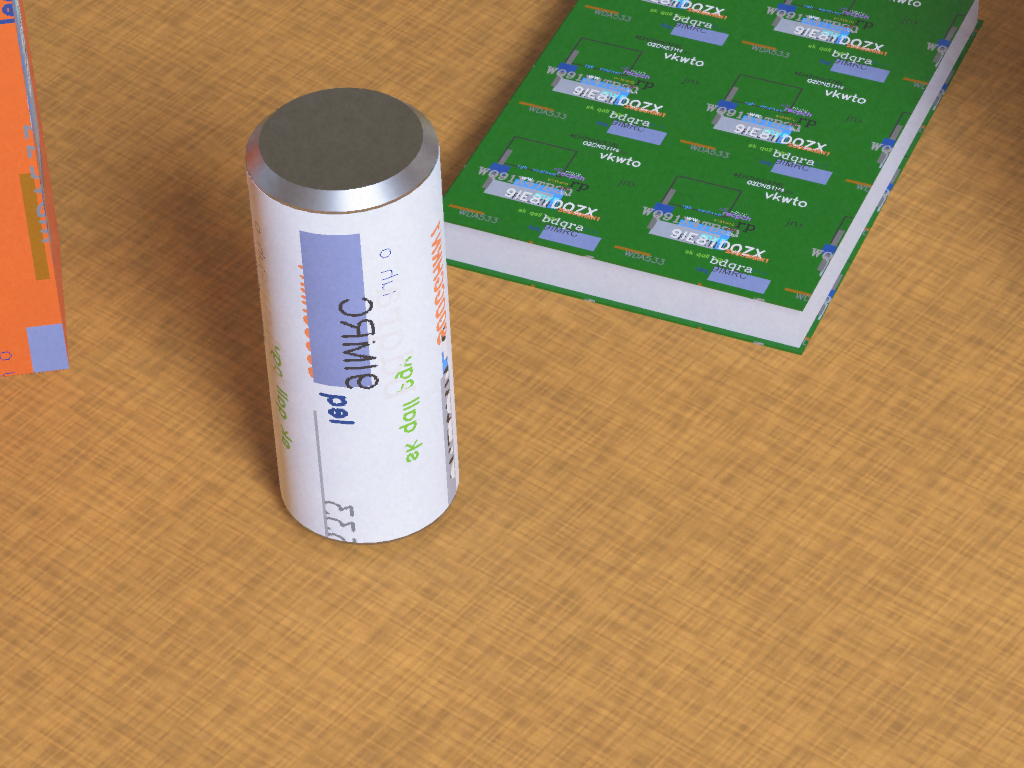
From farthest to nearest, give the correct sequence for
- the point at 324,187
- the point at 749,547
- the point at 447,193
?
the point at 447,193 > the point at 749,547 > the point at 324,187

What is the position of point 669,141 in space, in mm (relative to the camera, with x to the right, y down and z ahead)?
(51, -78, 1163)

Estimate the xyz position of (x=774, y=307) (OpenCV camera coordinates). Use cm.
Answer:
(8.0, -2.3, 110.7)

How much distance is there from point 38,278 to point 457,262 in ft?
0.453

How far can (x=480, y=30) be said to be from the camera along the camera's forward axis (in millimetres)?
1241

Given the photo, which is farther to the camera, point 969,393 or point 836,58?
point 836,58

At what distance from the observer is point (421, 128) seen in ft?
3.237

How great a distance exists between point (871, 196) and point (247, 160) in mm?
252

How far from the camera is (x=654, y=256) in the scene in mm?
1121

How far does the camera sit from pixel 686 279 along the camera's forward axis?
3.649ft

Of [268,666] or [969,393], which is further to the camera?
[969,393]

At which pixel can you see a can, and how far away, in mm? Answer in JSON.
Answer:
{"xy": [355, 313], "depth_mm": 992}

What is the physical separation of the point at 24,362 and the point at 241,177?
0.370 ft

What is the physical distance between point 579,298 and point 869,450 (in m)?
0.112

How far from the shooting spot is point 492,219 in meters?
1.137

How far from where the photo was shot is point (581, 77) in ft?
3.901

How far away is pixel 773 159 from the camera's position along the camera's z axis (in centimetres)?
115.4

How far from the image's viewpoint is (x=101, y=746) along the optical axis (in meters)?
1.003
